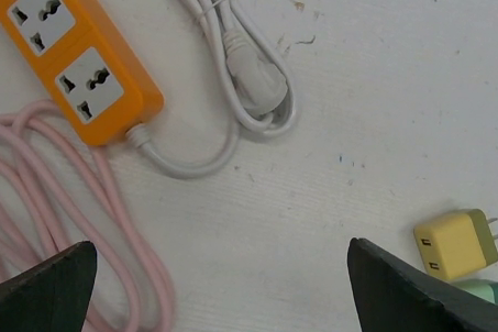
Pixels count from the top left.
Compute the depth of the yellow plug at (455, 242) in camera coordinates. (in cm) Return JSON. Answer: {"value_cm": 29.6}
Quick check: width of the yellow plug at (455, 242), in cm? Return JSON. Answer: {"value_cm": 5.1}
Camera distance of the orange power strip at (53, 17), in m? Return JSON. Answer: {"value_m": 0.247}
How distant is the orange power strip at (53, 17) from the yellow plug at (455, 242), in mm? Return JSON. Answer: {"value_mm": 297}
